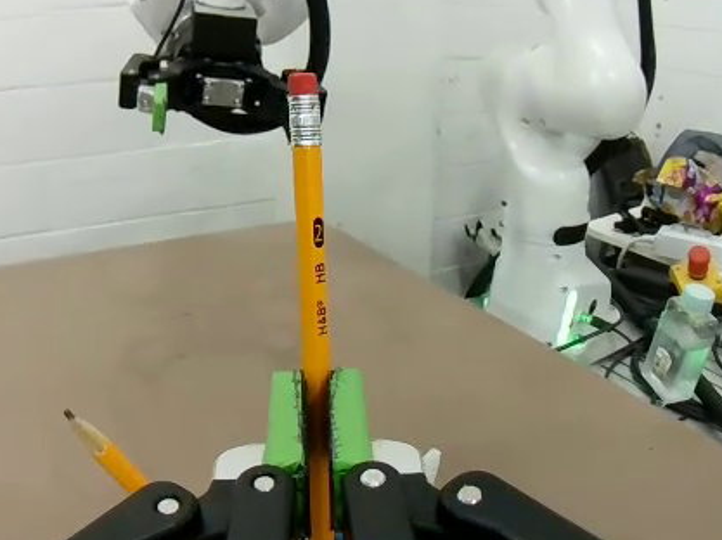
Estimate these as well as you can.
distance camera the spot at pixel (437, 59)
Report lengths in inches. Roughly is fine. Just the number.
82

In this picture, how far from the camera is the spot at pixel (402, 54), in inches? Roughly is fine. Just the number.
80

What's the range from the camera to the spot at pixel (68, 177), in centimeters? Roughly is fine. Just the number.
165

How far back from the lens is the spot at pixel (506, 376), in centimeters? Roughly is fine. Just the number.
49

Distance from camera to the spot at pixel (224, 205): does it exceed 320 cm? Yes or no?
no

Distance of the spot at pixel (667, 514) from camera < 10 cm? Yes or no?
no

